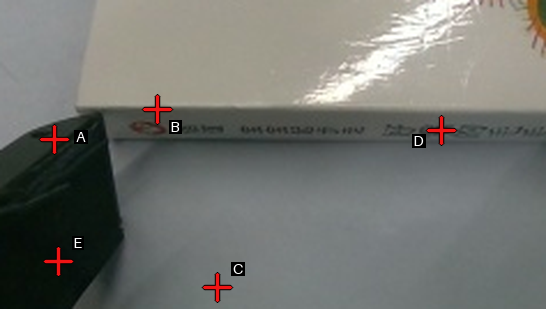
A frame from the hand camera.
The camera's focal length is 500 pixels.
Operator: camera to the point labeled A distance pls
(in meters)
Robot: 0.077
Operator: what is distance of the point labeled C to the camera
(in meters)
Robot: 0.096
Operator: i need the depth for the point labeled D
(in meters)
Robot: 0.086
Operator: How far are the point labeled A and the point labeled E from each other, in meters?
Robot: 0.018
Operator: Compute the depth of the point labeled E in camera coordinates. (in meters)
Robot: 0.073
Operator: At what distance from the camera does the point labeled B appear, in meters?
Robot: 0.085
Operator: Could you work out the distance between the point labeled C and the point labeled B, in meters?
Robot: 0.035
